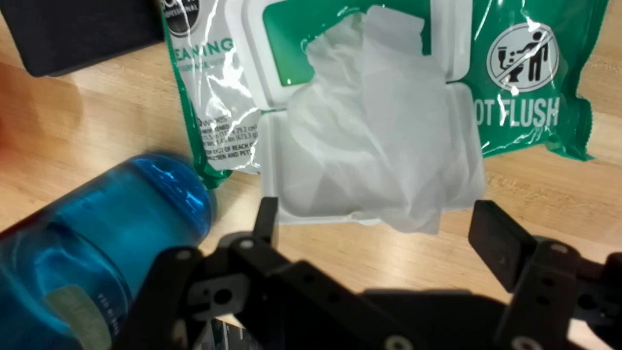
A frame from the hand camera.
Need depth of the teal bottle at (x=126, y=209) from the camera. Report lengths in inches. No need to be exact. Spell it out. Nine inches
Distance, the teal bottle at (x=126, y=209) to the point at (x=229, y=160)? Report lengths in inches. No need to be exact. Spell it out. Three inches
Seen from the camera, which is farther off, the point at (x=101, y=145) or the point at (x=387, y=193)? The point at (x=101, y=145)
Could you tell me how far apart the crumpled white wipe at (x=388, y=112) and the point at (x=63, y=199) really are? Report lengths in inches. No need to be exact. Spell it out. Eight inches
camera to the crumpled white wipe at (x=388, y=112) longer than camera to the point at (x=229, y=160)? No
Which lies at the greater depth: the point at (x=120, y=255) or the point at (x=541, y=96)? The point at (x=120, y=255)
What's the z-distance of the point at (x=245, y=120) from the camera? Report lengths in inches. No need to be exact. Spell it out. Eight inches
